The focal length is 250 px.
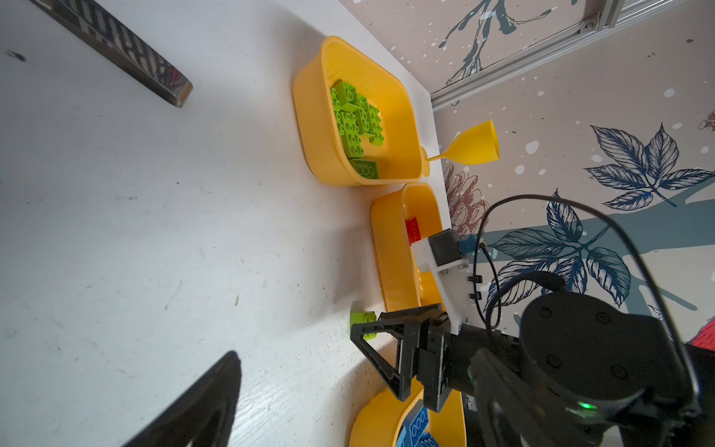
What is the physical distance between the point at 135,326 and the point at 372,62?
0.37 metres

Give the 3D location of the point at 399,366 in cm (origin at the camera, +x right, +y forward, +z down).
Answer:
(3.9, 23.0, 12.7)

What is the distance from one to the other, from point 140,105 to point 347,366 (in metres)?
0.32

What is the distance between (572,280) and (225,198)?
802mm

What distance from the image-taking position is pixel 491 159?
54.8cm

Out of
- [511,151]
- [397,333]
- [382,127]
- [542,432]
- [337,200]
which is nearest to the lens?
[542,432]

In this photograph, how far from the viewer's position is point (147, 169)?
182 millimetres

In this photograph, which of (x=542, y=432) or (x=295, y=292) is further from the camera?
(x=295, y=292)

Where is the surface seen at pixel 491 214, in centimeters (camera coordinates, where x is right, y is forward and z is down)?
(40.2, 74.9, -0.9)

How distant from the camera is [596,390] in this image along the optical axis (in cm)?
13.0

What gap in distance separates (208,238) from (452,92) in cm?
81.1

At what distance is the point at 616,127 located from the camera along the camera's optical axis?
58.5 centimetres

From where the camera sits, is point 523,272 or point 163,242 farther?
point 523,272

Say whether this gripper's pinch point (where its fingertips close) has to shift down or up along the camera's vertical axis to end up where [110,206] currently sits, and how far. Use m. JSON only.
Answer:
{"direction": "up", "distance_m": 0.058}

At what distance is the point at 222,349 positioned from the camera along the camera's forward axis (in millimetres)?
204

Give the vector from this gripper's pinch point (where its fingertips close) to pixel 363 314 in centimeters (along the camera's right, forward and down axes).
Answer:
(1.0, 23.3, 6.7)

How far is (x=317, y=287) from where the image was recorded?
0.29 m

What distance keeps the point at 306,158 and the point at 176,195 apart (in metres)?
0.15

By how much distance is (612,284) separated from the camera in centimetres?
59.4

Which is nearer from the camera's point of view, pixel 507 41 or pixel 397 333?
pixel 397 333

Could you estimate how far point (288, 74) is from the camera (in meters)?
0.31

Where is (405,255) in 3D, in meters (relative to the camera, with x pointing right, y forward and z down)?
(0.070, 0.355, 0.050)

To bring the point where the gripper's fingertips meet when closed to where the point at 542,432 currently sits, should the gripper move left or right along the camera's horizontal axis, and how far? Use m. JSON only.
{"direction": "right", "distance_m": 0.046}

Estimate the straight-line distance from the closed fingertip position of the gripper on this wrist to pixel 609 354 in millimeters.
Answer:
146

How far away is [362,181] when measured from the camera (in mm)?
290

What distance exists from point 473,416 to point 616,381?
19.36 inches

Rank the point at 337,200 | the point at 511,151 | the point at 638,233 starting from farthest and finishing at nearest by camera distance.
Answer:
the point at 511,151 → the point at 638,233 → the point at 337,200
